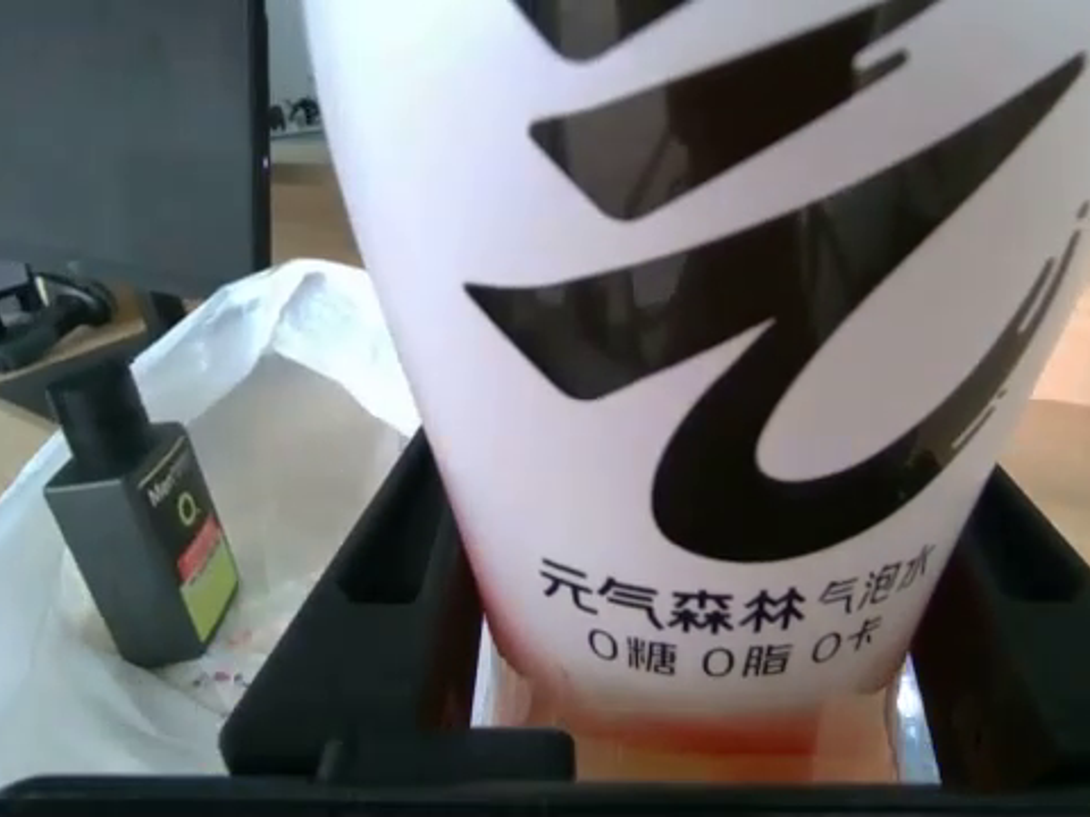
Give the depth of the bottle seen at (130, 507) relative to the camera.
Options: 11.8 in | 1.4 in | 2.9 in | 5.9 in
11.8 in
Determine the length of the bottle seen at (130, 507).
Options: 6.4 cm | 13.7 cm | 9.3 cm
13.7 cm
